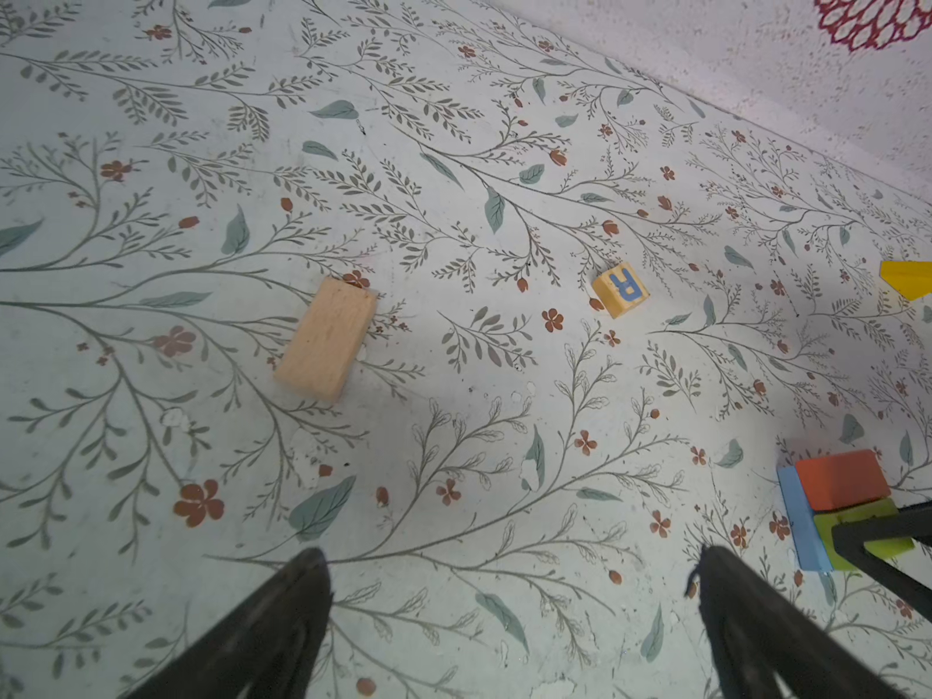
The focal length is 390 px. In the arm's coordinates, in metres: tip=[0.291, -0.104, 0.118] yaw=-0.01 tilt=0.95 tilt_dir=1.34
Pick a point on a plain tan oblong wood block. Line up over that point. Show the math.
Plain tan oblong wood block: at (326, 338)
Spot straight below the gripper: (443, 561)
Offset right in the picture: about -0.070 m
Offset up in the picture: about 0.098 m
Picture right, in the arm's axes = (cos(yaw), sin(yaw)) = (cos(-0.01), sin(-0.01)) = (1.000, -0.010)
Picture up, in the arm's axes = (-sin(yaw), cos(yaw)) = (0.010, 1.000)
Move = offset right * picture right + offset up * picture up = -0.070 * (1.000, -0.010) + 0.098 * (0.010, 1.000) = (-0.069, 0.099) m
New position = tip + move = (0.291, -0.104) + (-0.069, 0.099) = (0.222, -0.005) m
Distance to move = sqrt((-0.069)^2 + 0.099^2) = 0.121 m
Lined up to begin with (within 0.02 m)? 0.121 >= 0.02, so no
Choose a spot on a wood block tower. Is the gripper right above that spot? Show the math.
Wood block tower: at (840, 484)
Spot straight below the gripper: (443, 561)
Offset right in the picture: about 0.248 m
Offset up in the picture: about 0.038 m
Picture right, in the arm's axes = (cos(yaw), sin(yaw)) = (cos(-0.01), sin(-0.01)) = (1.000, -0.010)
Picture up, in the arm's axes = (-sin(yaw), cos(yaw)) = (0.010, 1.000)
Move = offset right * picture right + offset up * picture up = 0.248 * (1.000, -0.010) + 0.038 * (0.010, 1.000) = (0.248, 0.036) m
New position = tip + move = (0.291, -0.104) + (0.248, 0.036) = (0.539, -0.068) m
Distance to move = sqrt(0.248^2 + 0.036^2) = 0.251 m
Lined up (within 0.02 m)? 0.251 >= 0.02, so no
